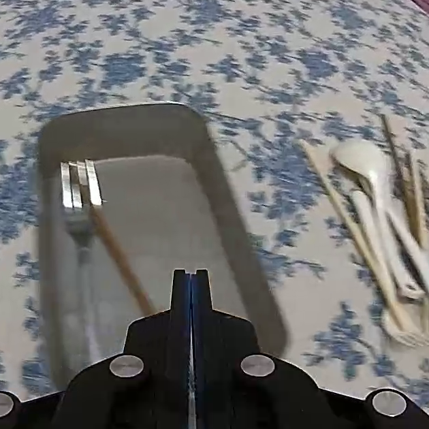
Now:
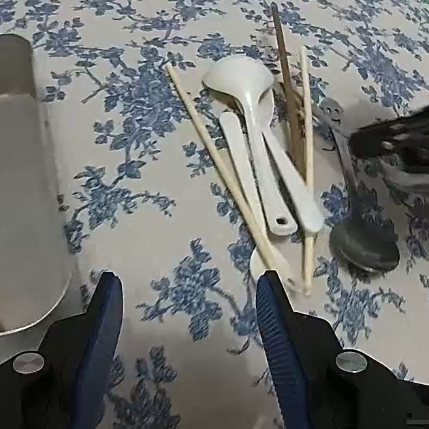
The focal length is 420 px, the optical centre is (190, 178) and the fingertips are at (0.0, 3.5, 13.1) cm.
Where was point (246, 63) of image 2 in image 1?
[370, 147]
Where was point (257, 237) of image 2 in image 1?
[388, 299]
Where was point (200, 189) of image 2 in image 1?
[342, 258]
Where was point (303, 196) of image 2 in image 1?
[426, 269]
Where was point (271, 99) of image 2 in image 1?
[387, 179]
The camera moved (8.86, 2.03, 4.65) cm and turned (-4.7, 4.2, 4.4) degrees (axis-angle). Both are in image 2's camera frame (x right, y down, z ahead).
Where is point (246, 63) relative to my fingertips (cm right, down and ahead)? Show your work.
Same point in image 1: (370, 147)
Lens distortion: too large to triangulate
Depth ≈ 31.3 cm
Right of the camera ≈ 4.3 cm
Down from the camera ≈ -8.9 cm
From the fingertips = (right, down, depth) - fingertips = (4.3, -8.9, 31.3) - (0.0, 3.5, 13.1) = (4.3, -12.4, 18.2) cm
Between the fingers? no
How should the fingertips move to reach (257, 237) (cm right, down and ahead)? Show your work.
Same point in image 1: (388, 299)
Lens distortion: too large to triangulate
Depth ≈ 23.2 cm
Right of the camera = (x - centre x) × depth / focal length = (257 - 190) × 23.2 / 420 = 3.7 cm
Down from the camera = (y - centre y) × depth / focal length = (237 - 178) × 23.2 / 420 = 3.3 cm
From the fingertips = (right, down, depth) - fingertips = (3.7, 3.3, 23.2) - (0.0, 3.5, 13.1) = (3.7, -0.2, 10.1) cm
Between the fingers? no
